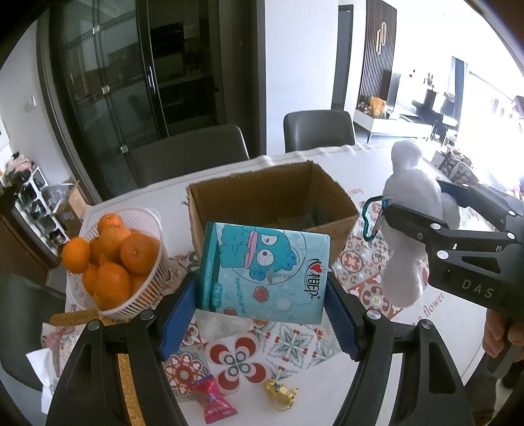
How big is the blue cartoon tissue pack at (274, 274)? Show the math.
True span: about 6.8 cm
Opposite edges: (200, 266), (326, 280)
Span in the image = sqrt((326 - 200)^2 + (280 - 266)^2) = 127 px
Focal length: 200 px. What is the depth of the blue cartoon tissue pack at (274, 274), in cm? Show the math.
Distance from the camera = focal length * true span / span in the image = 200 * 6.8 / 127 = 10.7 cm
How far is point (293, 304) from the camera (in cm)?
9.7
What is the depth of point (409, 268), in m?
0.12
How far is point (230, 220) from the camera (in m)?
0.40
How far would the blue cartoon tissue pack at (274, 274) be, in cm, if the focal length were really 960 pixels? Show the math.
Distance from the camera = focal length * true span / span in the image = 960 * 6.8 / 127 = 51.4 cm
